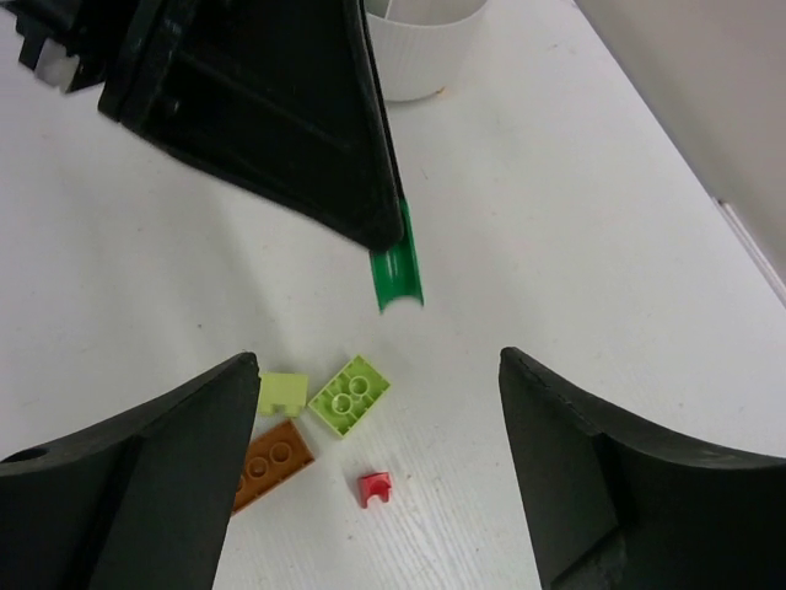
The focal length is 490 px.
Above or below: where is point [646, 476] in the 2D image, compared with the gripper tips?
Below.
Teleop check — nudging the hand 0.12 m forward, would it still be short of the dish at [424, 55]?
Yep.
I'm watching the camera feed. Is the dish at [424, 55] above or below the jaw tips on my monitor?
Above.
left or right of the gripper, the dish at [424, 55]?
right
